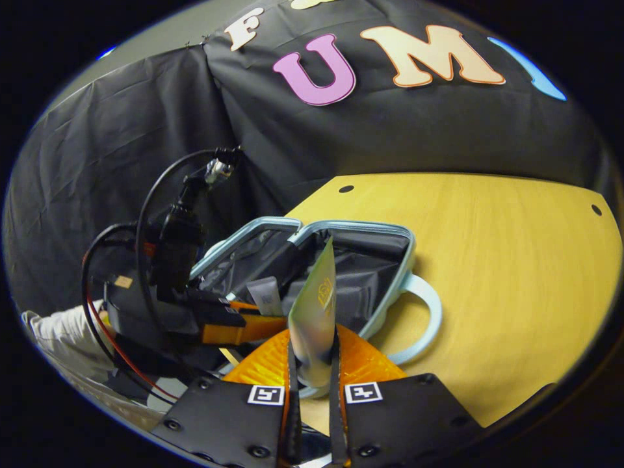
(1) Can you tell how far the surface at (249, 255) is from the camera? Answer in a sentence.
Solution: The surface at (249, 255) lies at roughly 52.9 centimetres from the camera.
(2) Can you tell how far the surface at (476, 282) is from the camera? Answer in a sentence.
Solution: The surface at (476, 282) lies at roughly 25.5 centimetres from the camera.
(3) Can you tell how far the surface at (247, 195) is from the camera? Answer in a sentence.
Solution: The surface at (247, 195) lies at roughly 93.8 centimetres from the camera.
